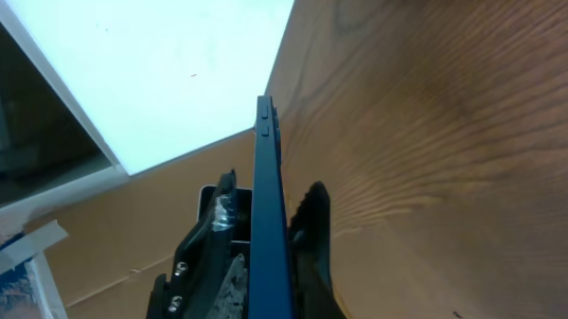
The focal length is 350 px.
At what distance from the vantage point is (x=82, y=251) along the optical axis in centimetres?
79.4

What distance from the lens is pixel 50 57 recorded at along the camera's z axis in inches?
15.84

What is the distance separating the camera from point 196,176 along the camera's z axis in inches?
35.03

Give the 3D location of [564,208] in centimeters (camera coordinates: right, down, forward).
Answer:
(22.7, 4.0, 29.3)

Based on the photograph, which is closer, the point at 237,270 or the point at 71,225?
the point at 237,270

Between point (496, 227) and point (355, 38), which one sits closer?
point (496, 227)

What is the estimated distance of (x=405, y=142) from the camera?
1.413 feet

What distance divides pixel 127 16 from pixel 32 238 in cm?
69.6

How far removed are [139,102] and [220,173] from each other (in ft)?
1.179

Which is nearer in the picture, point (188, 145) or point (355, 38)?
point (355, 38)

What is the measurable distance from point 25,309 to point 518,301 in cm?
95.1

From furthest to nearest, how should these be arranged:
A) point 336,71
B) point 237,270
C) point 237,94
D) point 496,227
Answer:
point 237,94 → point 336,71 → point 496,227 → point 237,270

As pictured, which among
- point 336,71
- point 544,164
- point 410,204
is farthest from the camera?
point 336,71

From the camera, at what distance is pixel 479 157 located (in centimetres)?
34.4

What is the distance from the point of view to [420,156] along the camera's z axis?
0.416 metres

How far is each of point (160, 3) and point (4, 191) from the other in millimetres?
678

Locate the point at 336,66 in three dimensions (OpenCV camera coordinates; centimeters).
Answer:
(7.4, -13.3, 49.5)

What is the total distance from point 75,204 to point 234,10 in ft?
2.137

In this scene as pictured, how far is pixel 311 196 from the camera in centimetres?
15.5

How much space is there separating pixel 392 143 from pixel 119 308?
70.8 cm

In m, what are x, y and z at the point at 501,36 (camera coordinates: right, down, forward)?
(0.172, -0.098, 0.282)

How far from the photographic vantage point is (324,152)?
62.5 cm

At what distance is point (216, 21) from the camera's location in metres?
0.482
